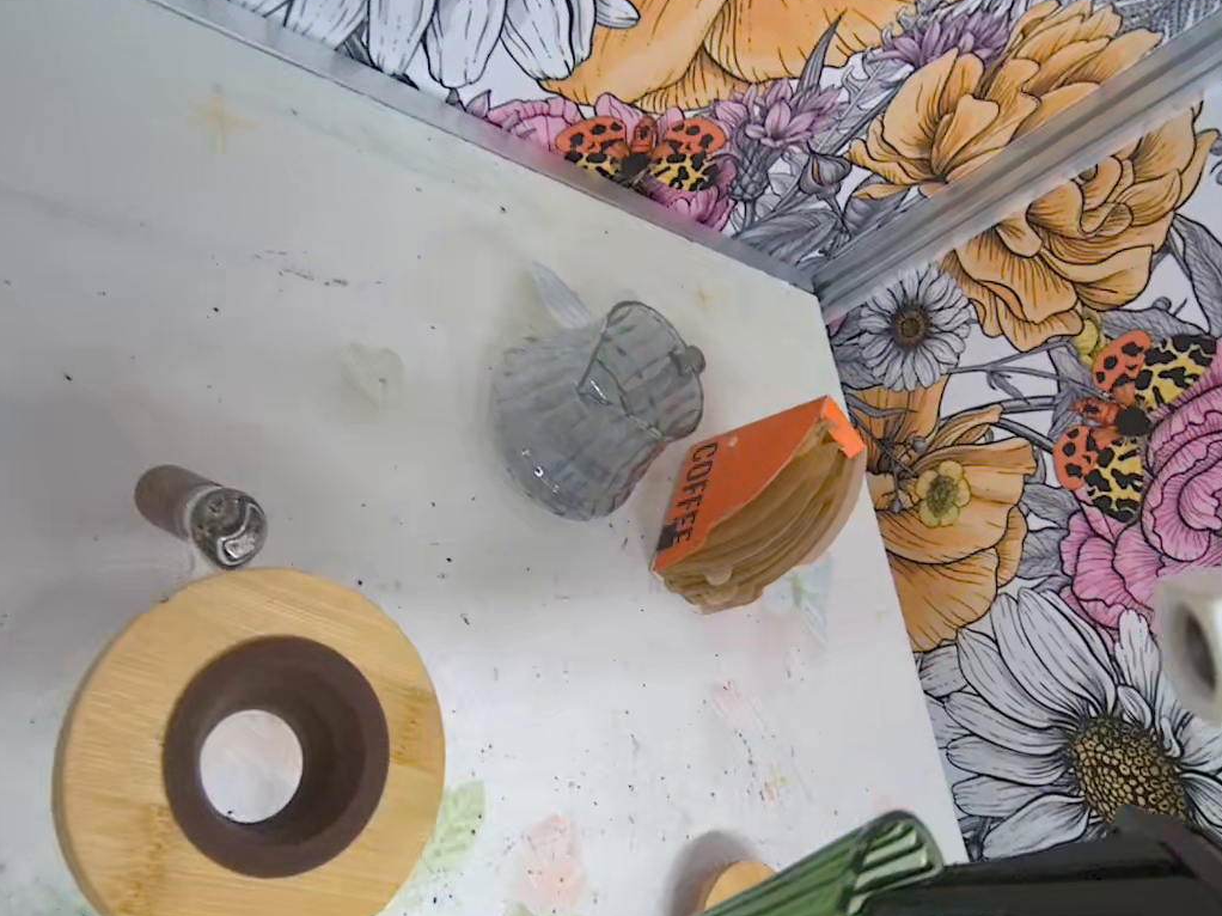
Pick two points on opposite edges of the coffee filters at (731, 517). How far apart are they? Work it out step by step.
Actual span: about 16.1 cm
Opposite edges: (655, 572), (855, 430)
Apparent span = sqrt((855 - 655)^2 + (572 - 430)^2) = 245 px
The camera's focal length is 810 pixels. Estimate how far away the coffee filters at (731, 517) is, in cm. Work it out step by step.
Distance = focal length * actual span / apparent span = 810 * 16.1 / 245 = 53.2 cm
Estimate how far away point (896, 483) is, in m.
0.853
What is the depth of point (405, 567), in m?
0.406
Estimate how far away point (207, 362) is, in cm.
36.4
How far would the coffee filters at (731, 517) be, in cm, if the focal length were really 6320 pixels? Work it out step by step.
Distance = focal length * actual span / apparent span = 6320 * 16.1 / 245 = 415.3 cm
